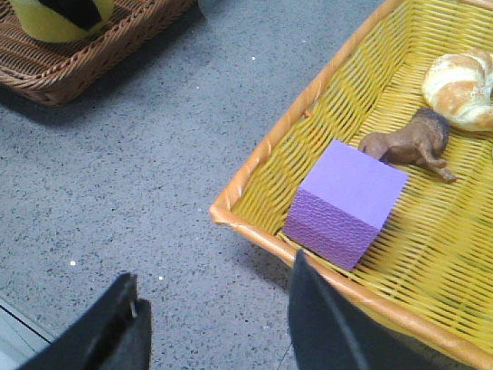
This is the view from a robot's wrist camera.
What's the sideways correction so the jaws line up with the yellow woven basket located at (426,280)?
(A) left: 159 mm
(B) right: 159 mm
B
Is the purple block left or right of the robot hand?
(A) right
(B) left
A
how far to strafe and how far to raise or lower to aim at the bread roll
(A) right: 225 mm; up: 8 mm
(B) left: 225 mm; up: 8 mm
A
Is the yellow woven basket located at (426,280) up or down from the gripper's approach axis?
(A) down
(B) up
A
